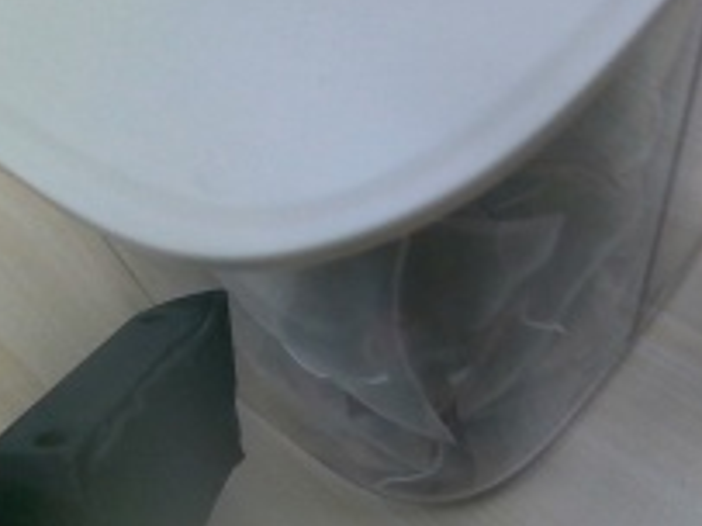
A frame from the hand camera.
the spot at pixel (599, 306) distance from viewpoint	146 mm
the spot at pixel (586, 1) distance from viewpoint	97 mm
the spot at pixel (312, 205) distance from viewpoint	91 mm
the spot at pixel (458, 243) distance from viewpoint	105 mm
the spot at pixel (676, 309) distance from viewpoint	196 mm
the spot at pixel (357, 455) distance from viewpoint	164 mm
